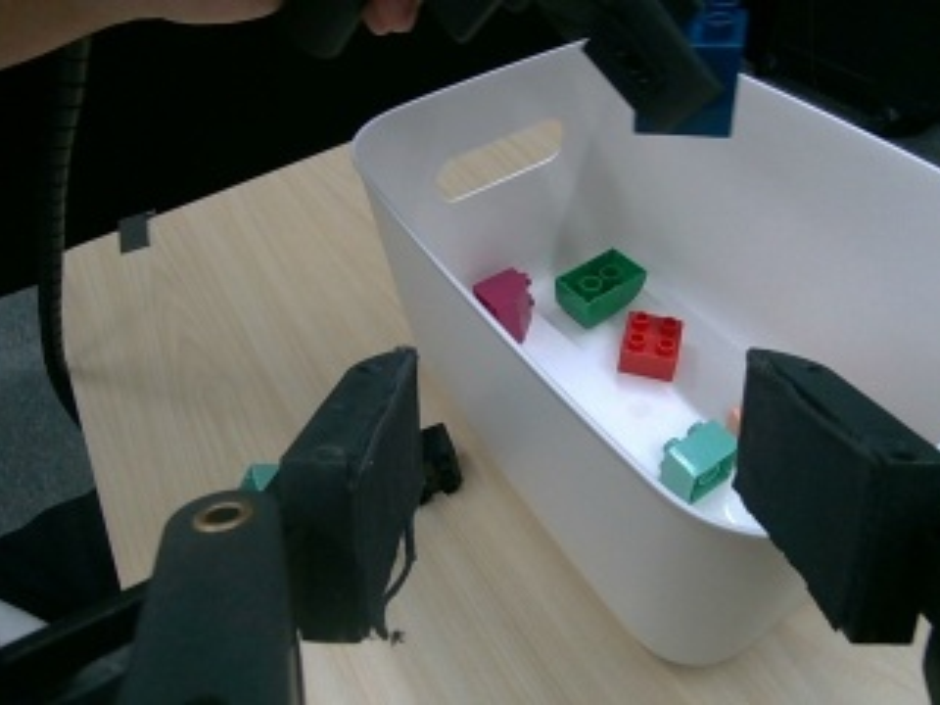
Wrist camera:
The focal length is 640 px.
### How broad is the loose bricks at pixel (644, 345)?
Roughly 3.0 cm.

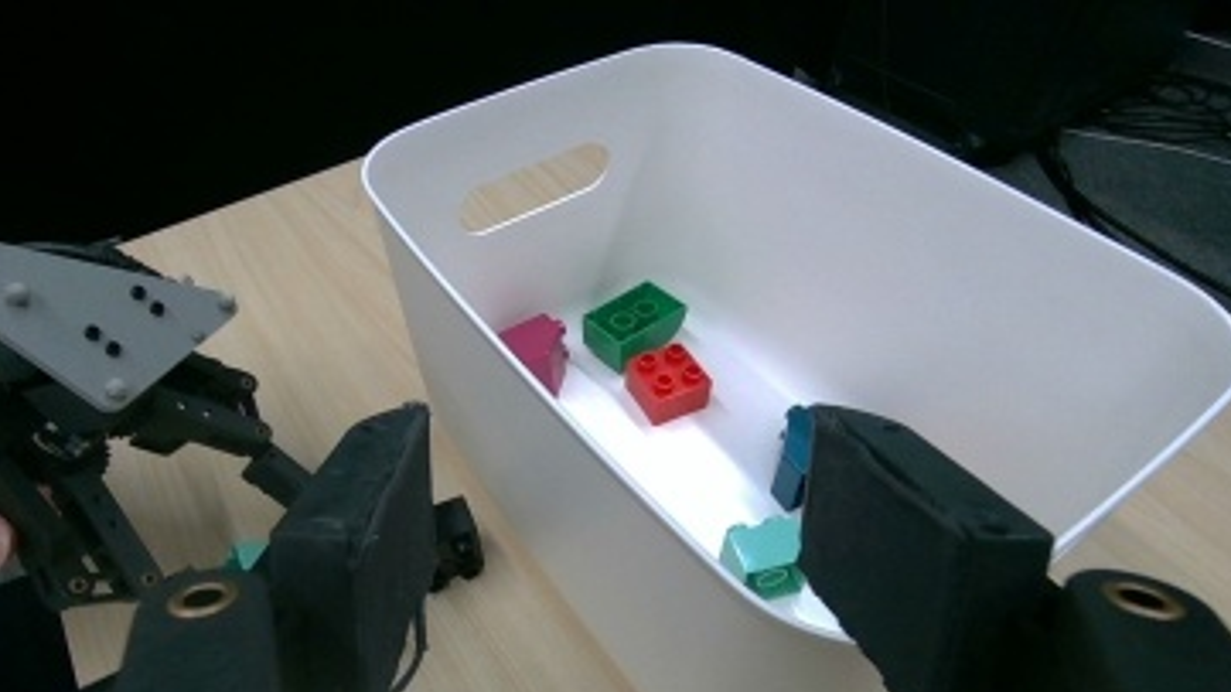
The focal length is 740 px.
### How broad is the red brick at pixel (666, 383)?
Roughly 3.9 cm.

